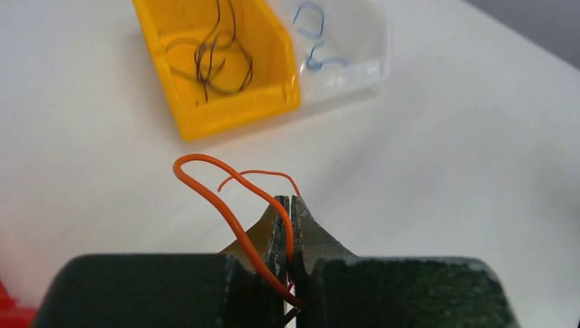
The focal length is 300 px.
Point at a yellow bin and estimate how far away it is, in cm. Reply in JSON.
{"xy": [220, 47], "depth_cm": 35.6}
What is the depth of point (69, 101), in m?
0.301
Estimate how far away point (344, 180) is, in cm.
30.2
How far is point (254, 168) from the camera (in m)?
0.294
